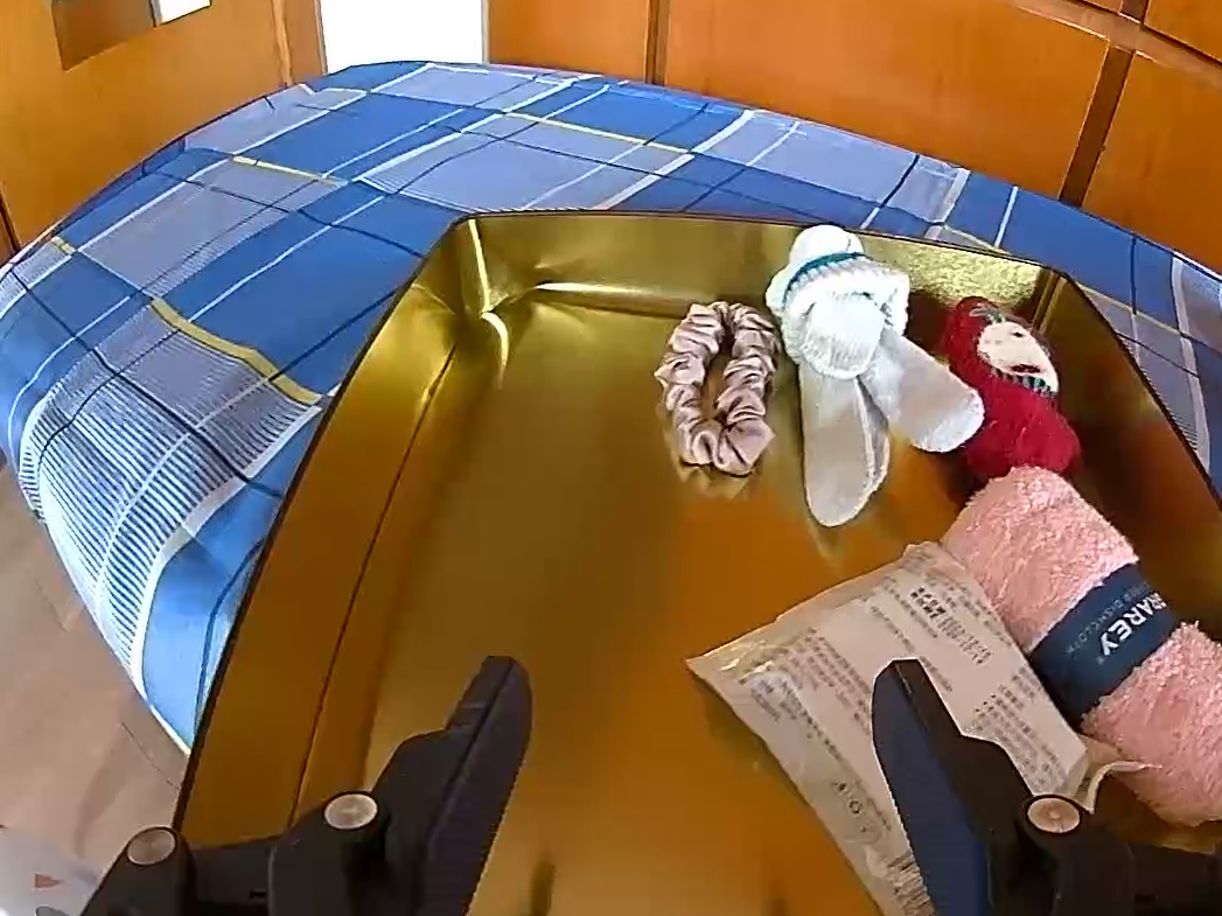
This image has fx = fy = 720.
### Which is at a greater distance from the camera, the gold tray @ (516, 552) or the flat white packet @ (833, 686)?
The gold tray is further away.

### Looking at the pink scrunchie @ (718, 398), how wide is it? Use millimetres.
40 mm

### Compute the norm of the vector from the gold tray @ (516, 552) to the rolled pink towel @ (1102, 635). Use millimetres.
That's roughly 177 mm.

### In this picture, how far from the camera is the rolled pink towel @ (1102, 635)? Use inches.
Looks like 6.8 in.

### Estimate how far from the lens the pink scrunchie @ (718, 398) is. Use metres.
Roughly 0.248 m.

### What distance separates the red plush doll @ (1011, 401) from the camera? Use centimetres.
24.4 cm.

